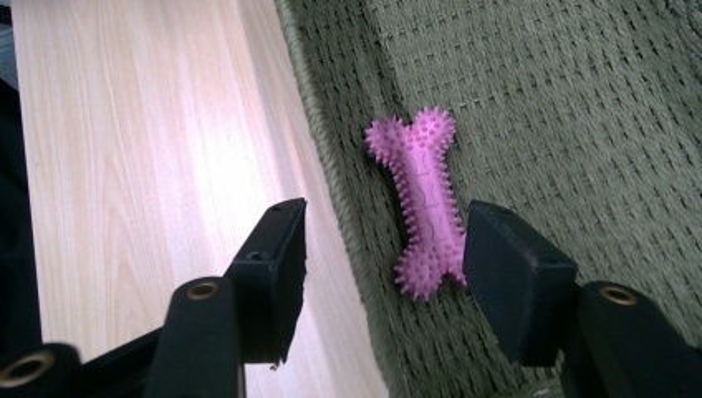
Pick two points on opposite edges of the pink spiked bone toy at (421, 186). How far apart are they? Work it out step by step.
Real span: about 9.6 cm
Edge pixels: (409, 127), (442, 279)
Apparent span = sqrt((442 - 409)^2 + (279 - 127)^2) = 156 px
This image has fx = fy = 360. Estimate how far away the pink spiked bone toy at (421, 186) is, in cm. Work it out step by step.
Distance from the camera = focal length * real span / apparent span = 360 * 9.6 / 156 = 22.2 cm
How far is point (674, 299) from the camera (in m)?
0.22
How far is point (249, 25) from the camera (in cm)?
29.8
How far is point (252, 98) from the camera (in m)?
0.28
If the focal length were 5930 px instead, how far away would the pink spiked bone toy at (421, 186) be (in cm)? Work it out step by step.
Distance from the camera = focal length * real span / apparent span = 5930 * 9.6 / 156 = 364.9 cm
